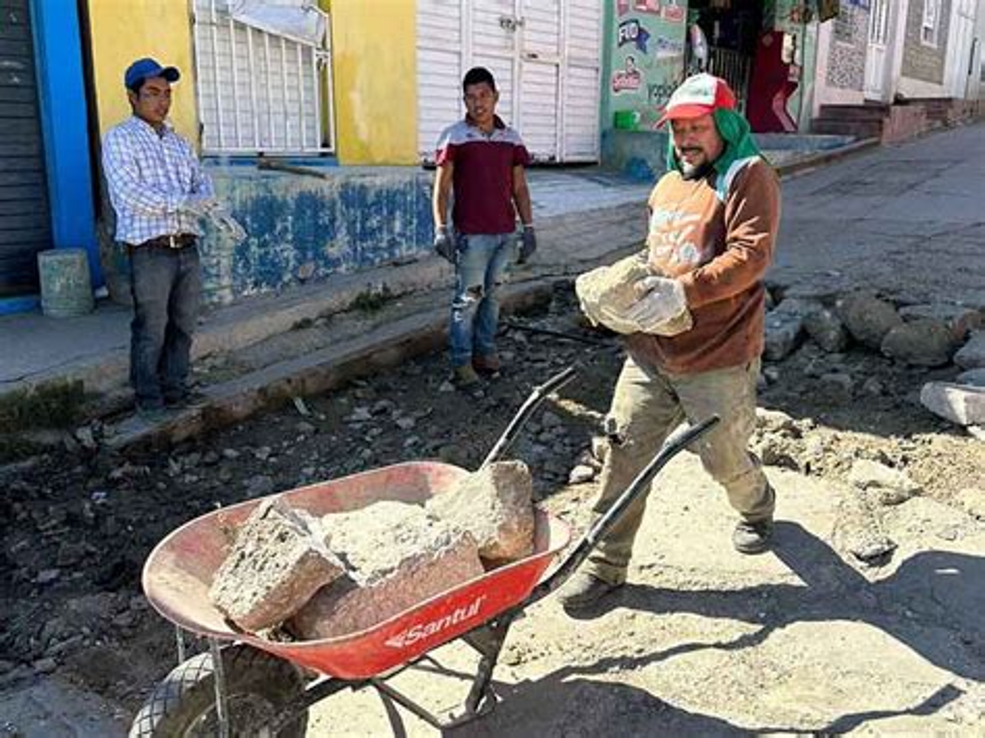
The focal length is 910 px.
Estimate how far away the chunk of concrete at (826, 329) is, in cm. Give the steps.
Edge pixels: (812, 308), (839, 352)
Actual size ≈ 33.3 cm
Size in pixels = √((839 − 812)² + (352 − 308)²) = 52 px
Depth = focal length × actual size ÷ size in pixels = 910 × 33.3 ÷ 52 = 582.7 cm
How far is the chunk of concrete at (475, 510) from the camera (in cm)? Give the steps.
Edge pixels: (426, 506), (534, 506)
Actual size ≈ 31.3 cm
Size in pixels = 534 − 426 = 108 px
Depth = focal length × actual size ÷ size in pixels = 910 × 31.3 ÷ 108 = 263.7 cm
